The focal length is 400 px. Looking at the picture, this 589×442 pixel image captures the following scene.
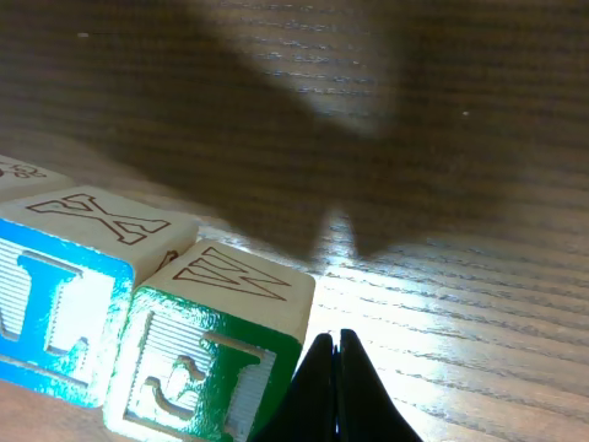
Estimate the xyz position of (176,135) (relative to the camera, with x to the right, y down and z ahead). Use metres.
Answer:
(-0.034, -0.024, 0.117)

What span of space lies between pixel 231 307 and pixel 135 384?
26 mm

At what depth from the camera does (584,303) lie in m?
0.100

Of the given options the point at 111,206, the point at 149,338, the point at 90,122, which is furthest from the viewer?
the point at 90,122

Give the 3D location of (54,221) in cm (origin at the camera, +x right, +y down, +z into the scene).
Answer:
(-4.9, 0.0, 8.6)

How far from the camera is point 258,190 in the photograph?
0.115 m

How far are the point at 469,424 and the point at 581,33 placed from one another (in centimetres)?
11.2

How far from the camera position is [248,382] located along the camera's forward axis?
0.079 m

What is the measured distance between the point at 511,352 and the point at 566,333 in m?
0.016

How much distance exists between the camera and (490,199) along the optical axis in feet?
0.324

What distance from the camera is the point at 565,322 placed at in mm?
103

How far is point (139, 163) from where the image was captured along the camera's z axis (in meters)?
0.123

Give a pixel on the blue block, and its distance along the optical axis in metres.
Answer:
(42, 321), 0.083 metres

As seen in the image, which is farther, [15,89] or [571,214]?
[15,89]

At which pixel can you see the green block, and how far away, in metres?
(201, 356), 0.079 metres

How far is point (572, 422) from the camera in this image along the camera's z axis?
0.111 metres

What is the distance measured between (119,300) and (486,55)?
0.096m

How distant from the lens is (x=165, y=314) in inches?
3.10
